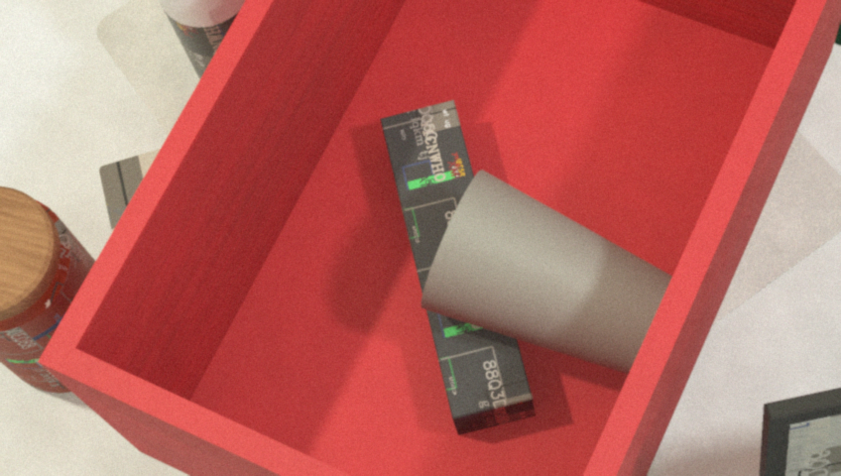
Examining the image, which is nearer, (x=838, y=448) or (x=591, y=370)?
(x=838, y=448)

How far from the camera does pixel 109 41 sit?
0.975 m

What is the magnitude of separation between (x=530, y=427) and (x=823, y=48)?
25.9 cm

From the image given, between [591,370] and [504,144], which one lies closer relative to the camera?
[591,370]

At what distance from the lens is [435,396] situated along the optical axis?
2.834 ft

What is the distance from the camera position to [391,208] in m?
0.908

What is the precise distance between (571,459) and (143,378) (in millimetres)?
232

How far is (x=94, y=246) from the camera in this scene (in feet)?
3.034

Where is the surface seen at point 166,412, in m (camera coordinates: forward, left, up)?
(0.701, 0.114, -0.078)

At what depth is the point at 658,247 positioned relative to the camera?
881 mm

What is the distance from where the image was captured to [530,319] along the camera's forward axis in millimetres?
784

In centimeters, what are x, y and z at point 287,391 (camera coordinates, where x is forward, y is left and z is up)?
(87.4, 7.4, -8.6)

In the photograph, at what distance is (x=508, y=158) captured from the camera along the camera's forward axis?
0.912 m

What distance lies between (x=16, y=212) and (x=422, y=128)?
0.762ft

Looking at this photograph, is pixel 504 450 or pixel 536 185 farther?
pixel 536 185

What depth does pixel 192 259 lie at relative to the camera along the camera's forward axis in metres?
0.805

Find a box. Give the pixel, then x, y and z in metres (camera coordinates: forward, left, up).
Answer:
[427,209], at (0.867, -0.004, 0.016)

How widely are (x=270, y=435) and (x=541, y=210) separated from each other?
0.203 metres
